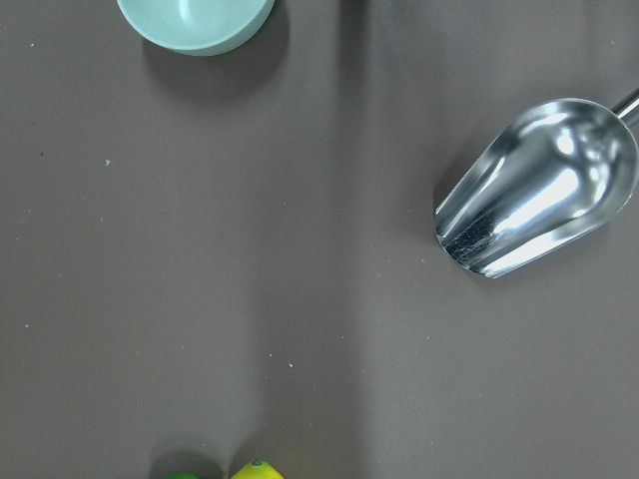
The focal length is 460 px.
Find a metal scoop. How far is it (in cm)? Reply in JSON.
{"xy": [553, 179], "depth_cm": 34.2}
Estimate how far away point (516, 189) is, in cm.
34.7
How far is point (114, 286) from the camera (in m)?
0.421
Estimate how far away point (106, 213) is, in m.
0.422
